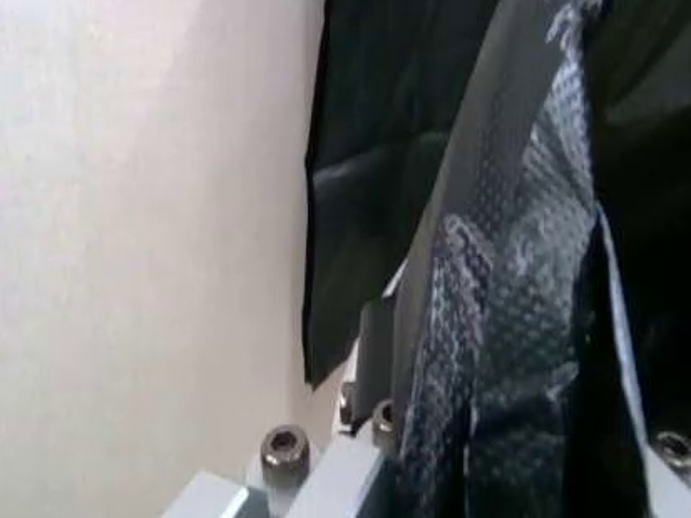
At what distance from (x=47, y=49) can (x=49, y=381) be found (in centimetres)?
17.0

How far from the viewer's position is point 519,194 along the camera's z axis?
0.240 feet

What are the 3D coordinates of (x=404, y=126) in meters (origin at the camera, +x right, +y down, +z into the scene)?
(0.037, -0.062, 0.339)

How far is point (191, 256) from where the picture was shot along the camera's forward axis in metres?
0.385

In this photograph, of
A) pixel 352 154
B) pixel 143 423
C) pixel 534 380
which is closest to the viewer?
pixel 534 380

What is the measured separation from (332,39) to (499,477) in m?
0.232

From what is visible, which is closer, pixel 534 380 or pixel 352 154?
pixel 534 380

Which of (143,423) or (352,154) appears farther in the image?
(143,423)

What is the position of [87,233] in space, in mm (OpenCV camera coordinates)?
(-165, -12, 363)

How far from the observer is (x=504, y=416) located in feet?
0.234

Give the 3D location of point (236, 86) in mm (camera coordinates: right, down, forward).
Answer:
(-69, -83, 358)

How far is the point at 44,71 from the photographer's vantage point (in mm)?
326

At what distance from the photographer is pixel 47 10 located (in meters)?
0.316

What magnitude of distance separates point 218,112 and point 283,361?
5.99 inches

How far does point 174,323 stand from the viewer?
0.397 meters

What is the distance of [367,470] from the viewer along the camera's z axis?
0.262ft

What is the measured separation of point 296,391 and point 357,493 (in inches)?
14.64

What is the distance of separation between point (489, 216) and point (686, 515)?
39 millimetres

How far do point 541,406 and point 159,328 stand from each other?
1.187 feet

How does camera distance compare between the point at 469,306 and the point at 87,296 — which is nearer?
the point at 469,306

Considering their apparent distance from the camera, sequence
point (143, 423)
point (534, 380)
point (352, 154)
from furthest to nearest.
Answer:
point (143, 423), point (352, 154), point (534, 380)

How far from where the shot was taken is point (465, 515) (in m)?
0.075

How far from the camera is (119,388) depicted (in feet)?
1.318
